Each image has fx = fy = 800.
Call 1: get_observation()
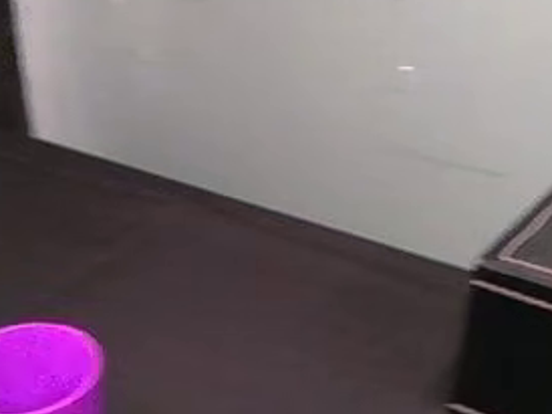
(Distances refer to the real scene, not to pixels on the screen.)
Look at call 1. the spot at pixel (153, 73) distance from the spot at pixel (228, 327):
59 centimetres
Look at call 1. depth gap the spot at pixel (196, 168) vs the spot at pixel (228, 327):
54 centimetres
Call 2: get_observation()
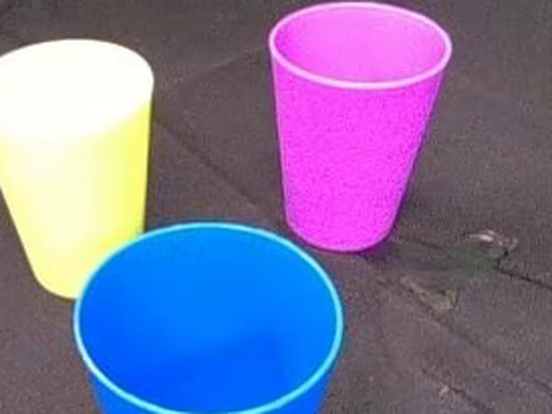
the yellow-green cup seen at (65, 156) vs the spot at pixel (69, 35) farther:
The spot at pixel (69, 35)
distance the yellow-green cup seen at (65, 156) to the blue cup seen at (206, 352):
8 centimetres
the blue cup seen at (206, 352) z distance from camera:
23 centimetres
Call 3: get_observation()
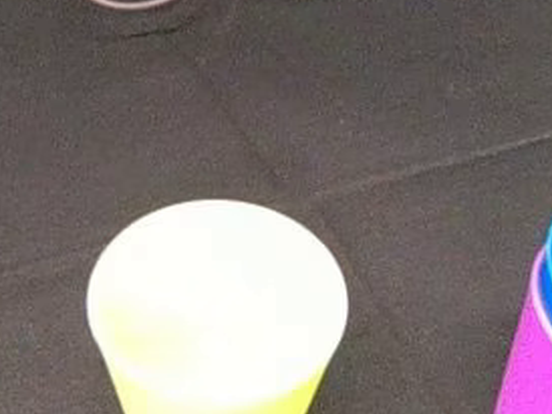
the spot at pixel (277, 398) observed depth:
18 centimetres
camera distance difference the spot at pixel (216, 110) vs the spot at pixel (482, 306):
7 centimetres
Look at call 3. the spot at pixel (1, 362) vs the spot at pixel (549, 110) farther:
The spot at pixel (549, 110)
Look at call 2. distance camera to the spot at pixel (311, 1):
51 centimetres
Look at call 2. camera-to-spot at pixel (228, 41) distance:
46 centimetres
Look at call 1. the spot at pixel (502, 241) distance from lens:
39 centimetres
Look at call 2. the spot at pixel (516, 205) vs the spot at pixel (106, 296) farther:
The spot at pixel (516, 205)
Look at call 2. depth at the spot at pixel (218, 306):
22 centimetres
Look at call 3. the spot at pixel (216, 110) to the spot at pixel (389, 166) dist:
8 centimetres
